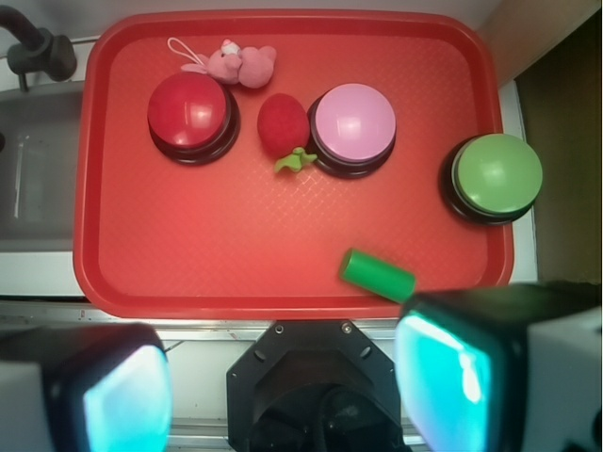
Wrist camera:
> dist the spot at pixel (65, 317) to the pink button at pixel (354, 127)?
About 33.1 cm
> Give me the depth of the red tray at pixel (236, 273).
About 29.6 cm
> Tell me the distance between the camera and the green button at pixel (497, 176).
About 26.0 cm
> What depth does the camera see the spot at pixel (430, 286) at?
About 29.7 cm
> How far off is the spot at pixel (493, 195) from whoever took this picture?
About 26.0 cm
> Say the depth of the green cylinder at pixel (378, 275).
About 27.0 cm
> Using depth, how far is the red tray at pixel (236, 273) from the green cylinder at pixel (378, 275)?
About 13.1 cm
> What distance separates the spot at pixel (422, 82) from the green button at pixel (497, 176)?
About 13.0 cm
